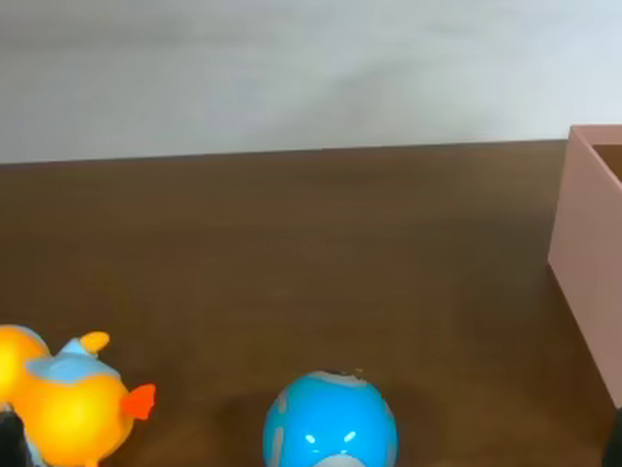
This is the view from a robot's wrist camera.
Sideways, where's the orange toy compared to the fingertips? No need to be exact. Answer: left 117 millimeters
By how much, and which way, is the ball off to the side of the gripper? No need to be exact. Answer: right 2 millimeters
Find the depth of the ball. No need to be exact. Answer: 244 millimeters
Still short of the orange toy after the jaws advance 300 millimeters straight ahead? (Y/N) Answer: N
